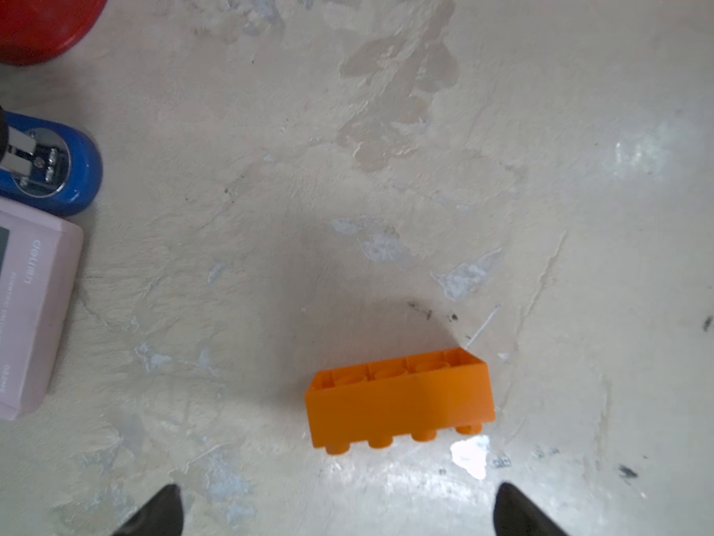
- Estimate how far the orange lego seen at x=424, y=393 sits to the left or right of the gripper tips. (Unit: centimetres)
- 3 cm to the right
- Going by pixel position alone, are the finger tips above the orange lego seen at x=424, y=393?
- no
